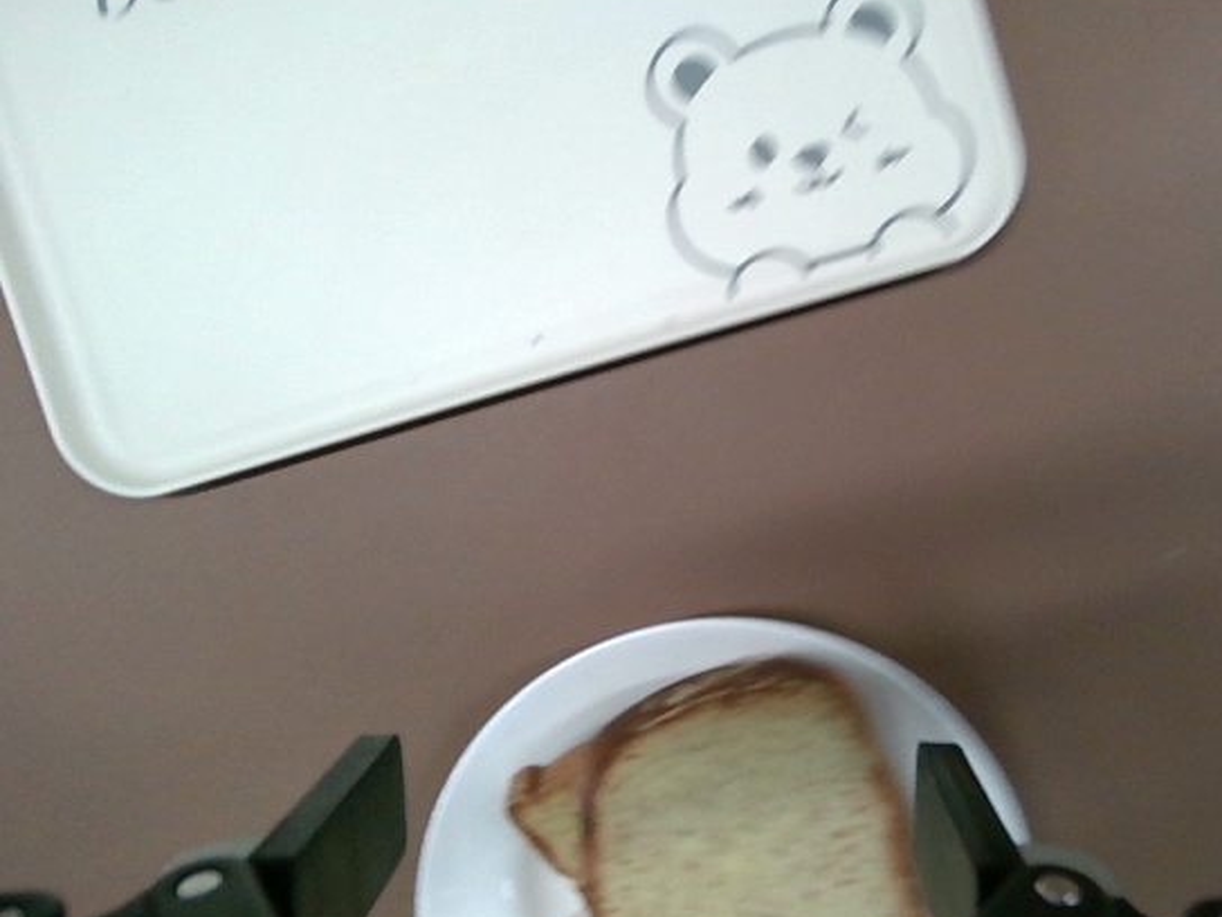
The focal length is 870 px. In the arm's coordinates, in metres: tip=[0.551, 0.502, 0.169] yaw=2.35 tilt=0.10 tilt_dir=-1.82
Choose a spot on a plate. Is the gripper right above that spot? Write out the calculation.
Plate: at (497, 915)
Where the gripper would land: (717, 585)
Offset right in the image ≈ -0.082 m
Offset up in the image ≈ -0.119 m
Image right, in the arm's axes = (cos(yaw), sin(yaw)) = (cos(2.35), sin(2.35)) = (-0.703, 0.711)
Image up, in the arm's axes = (-sin(yaw), cos(yaw)) = (-0.711, -0.703)
Move = offset right × image right + offset up × image up = -0.082 × (-0.703, 0.711) + (-0.119) × (-0.711, -0.703) = (0.142, 0.025) m
New position = tip + move = (0.551, 0.502) + (0.142, 0.025) = (0.693, 0.527) m
Length of the move = √(0.142² + 0.025²) = 0.144 m
Lined up (within 0.02 m)? 0.144 ≥ 0.02, so no
